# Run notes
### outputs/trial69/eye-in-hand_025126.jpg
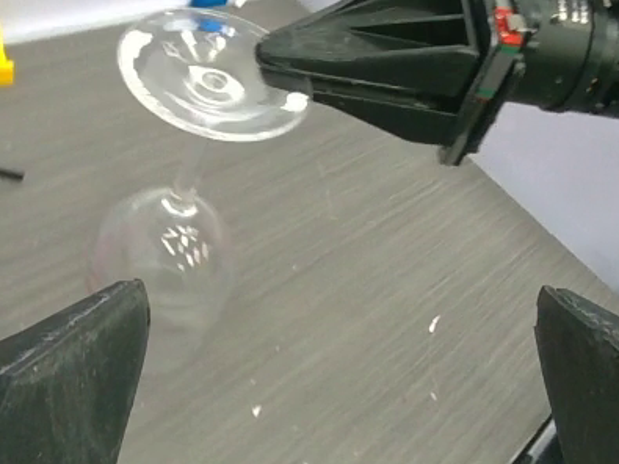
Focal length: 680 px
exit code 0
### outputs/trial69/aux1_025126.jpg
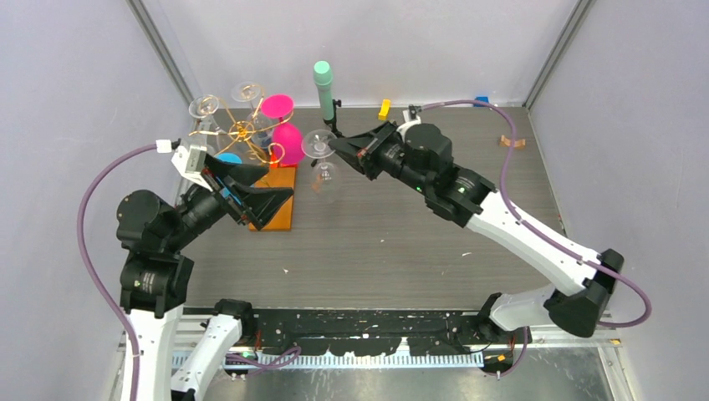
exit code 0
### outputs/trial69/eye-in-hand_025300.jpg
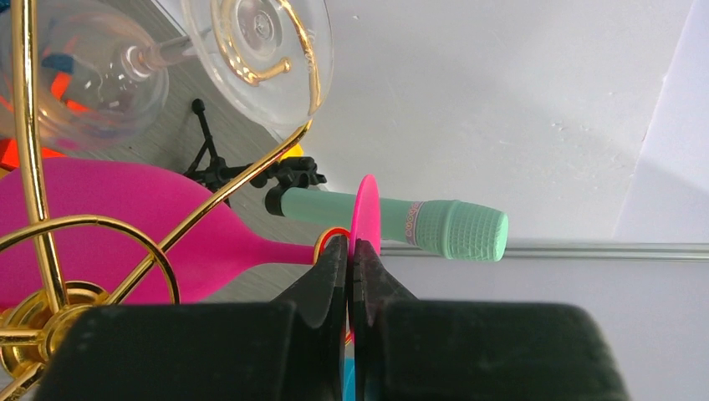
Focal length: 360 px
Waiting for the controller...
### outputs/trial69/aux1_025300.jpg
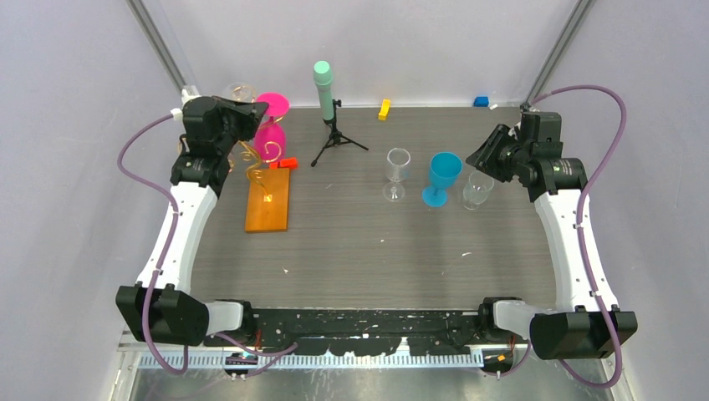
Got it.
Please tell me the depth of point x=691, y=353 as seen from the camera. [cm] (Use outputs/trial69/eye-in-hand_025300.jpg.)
69.2 centimetres.
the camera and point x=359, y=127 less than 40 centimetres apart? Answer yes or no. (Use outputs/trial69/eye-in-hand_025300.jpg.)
No.
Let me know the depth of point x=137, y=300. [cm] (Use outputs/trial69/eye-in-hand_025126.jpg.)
14.5 centimetres.
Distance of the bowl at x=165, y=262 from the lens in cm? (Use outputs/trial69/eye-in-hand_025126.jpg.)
29.5 centimetres.
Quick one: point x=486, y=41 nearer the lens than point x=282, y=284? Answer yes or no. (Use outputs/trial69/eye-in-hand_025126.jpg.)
Yes.
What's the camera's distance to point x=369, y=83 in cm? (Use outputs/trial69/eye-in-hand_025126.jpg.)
25.8 centimetres.
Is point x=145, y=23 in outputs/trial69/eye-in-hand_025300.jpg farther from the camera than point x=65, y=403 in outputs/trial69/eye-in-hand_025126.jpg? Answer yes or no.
Yes.
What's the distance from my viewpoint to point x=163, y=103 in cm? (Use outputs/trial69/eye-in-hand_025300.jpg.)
46.3 centimetres.
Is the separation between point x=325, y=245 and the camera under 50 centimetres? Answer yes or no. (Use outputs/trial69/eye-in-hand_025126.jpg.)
No.
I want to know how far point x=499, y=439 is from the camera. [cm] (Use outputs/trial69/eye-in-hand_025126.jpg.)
66.9 centimetres.
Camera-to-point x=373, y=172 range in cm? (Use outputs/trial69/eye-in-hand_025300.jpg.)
74.5 centimetres.
